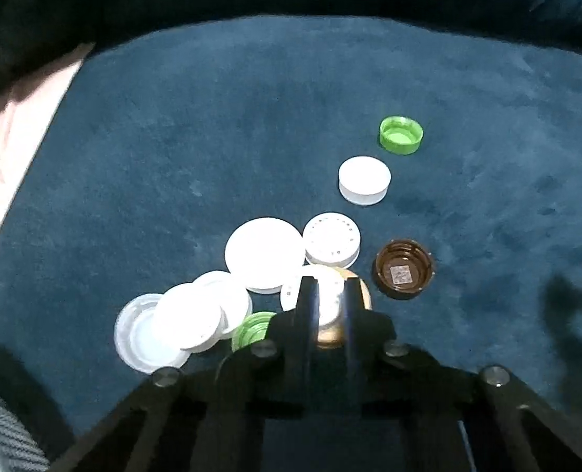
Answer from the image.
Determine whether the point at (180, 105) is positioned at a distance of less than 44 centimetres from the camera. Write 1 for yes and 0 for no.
1

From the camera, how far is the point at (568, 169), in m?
~0.188 metres

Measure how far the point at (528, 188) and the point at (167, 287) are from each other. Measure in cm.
~24.3 centimetres

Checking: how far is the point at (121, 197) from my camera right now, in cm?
~20.6 centimetres

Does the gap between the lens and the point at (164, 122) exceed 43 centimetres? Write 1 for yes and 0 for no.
0

